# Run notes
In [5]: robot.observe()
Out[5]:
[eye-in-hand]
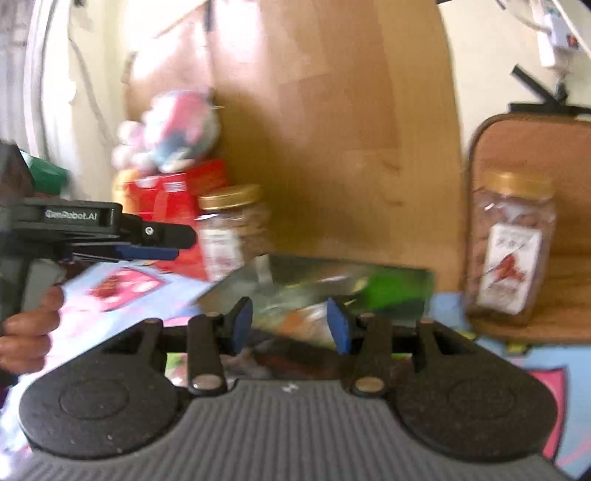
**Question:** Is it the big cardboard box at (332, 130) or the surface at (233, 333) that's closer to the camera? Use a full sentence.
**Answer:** Comparing how far the big cardboard box at (332, 130) and the surface at (233, 333) are from the camera, the nearer is the surface at (233, 333).

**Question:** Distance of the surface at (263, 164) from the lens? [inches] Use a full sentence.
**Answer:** From the look of it, the surface at (263, 164) is 18.8 inches from the camera.

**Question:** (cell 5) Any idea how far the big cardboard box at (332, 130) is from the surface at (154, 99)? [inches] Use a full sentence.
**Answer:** The big cardboard box at (332, 130) and the surface at (154, 99) are 18.0 inches apart.

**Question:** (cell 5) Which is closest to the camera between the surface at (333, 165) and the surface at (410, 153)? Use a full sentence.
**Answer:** Of the surface at (333, 165) and the surface at (410, 153), nearest the camera position is the surface at (410, 153).

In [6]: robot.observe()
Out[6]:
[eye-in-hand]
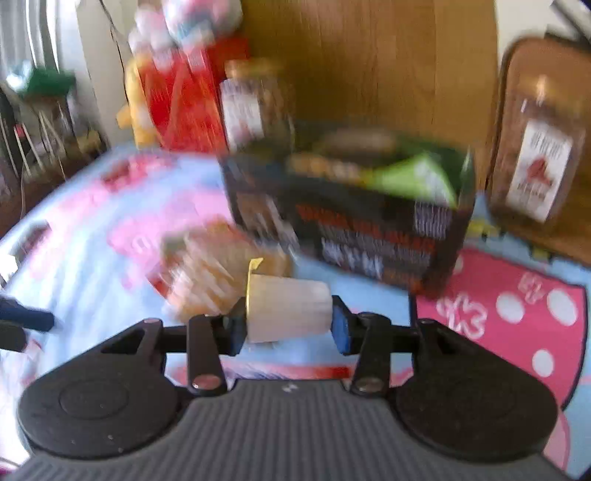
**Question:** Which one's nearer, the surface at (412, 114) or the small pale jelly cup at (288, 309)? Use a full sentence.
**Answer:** Of the surface at (412, 114) and the small pale jelly cup at (288, 309), nearest the camera position is the small pale jelly cup at (288, 309).

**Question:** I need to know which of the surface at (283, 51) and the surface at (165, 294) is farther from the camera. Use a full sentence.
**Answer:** Between the surface at (165, 294) and the surface at (283, 51), the one that lies farther from the camera is the surface at (283, 51).

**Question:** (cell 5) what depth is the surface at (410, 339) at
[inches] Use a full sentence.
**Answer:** Measured from the camera, the surface at (410, 339) is 3.2 inches away.

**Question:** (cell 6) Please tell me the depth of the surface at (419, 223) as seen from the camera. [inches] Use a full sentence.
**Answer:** The surface at (419, 223) lies at roughly 6.0 inches from the camera.

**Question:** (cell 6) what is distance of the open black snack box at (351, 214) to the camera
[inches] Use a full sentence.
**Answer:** The distance between the lens and the open black snack box at (351, 214) is 7.0 inches.

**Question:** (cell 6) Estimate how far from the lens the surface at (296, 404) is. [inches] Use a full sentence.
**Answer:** Seen from the camera, the surface at (296, 404) lies at a depth of 2.0 inches.

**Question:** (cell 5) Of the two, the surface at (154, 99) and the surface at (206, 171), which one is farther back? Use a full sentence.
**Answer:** Checking the surface at (154, 99) against the surface at (206, 171), the farther from the camera turns out to be the surface at (154, 99).

